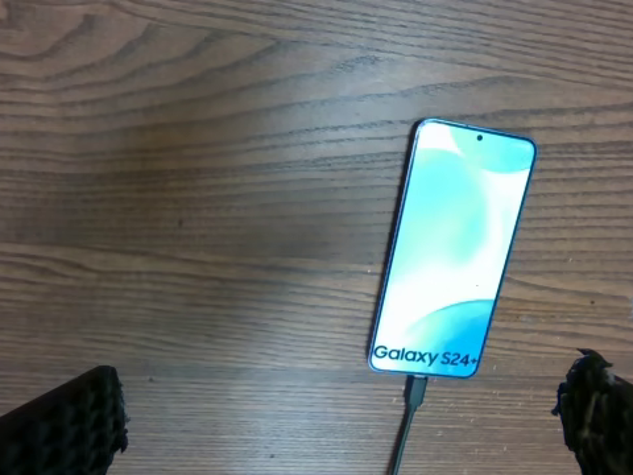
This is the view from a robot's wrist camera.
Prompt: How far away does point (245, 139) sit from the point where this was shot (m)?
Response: 0.238 m

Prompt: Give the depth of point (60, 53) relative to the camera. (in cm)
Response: 22.0 cm

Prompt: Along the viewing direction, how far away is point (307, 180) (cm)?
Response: 24.6 cm

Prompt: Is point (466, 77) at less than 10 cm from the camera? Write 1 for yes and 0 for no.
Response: 0

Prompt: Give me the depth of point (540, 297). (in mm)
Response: 280 mm

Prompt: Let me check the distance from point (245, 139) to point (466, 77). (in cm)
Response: 13.0 cm

